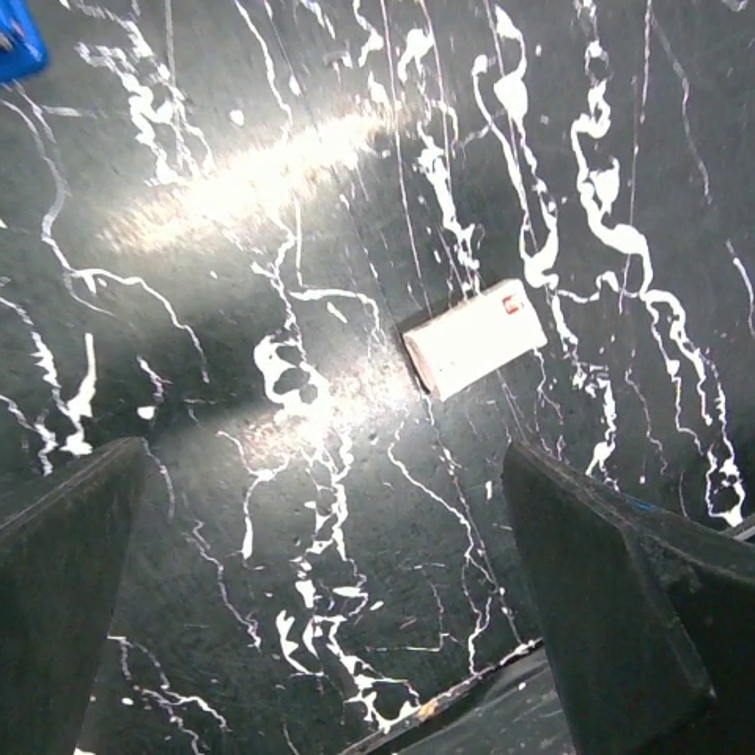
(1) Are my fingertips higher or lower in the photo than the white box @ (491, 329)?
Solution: lower
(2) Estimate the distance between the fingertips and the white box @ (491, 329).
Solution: around 142 mm
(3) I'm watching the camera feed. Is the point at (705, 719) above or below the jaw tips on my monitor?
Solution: below
